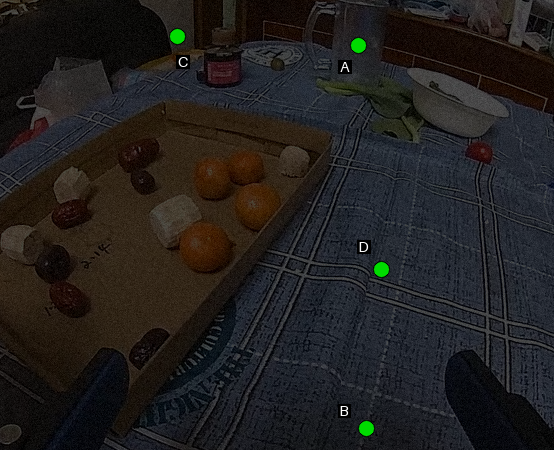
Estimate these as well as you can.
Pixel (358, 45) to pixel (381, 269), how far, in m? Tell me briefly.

Pixel (381, 269) lies at a distance from pixel (358, 45) of about 0.392 m.

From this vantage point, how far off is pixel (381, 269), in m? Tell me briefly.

From where the picture was taken, pixel (381, 269) is about 0.274 m away.

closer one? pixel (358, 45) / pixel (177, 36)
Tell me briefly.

Measured from the camera, the closer of pixel (358, 45) and pixel (177, 36) is pixel (358, 45).

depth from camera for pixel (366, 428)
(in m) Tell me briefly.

The distance between the lens and pixel (366, 428) is 0.178 m.

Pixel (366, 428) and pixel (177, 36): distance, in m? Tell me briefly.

Taking depth into account, pixel (366, 428) and pixel (177, 36) are 1.777 m apart.

